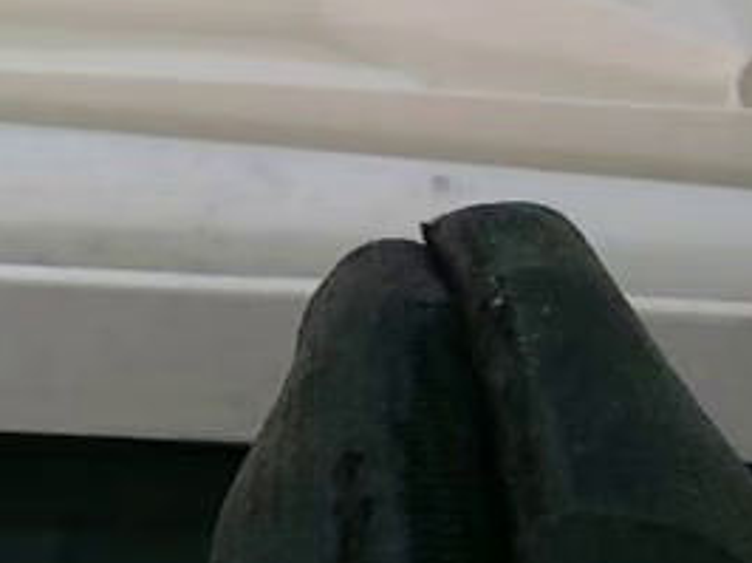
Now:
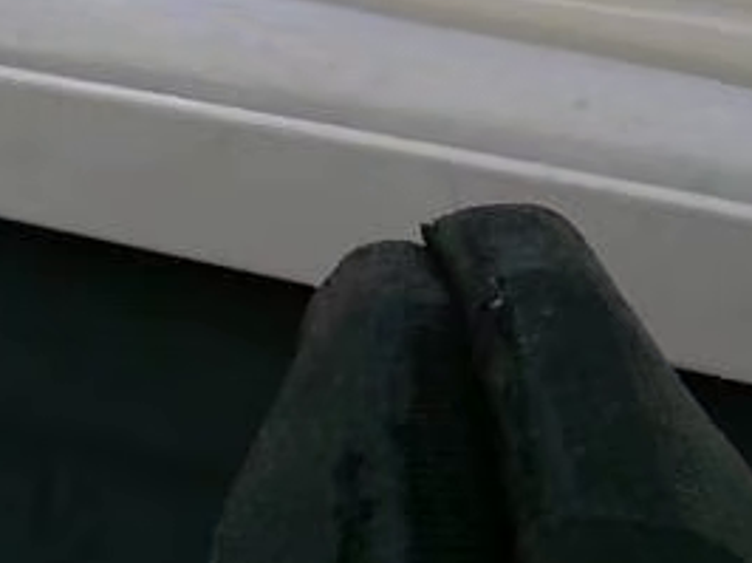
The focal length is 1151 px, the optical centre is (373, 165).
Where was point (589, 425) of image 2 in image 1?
on the gripper
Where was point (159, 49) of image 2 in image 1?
out of view
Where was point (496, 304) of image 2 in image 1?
on the gripper
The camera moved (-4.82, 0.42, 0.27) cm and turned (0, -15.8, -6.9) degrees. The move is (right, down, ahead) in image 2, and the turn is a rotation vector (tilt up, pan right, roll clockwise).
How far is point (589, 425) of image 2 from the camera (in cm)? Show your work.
Same point in image 1: it moves with the camera, so can't triangulate
Depth by eye ≈ 6.6 cm
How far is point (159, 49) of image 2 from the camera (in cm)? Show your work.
Same point in image 1: out of view, so can't triangulate
Depth by eye ≈ 19.5 cm
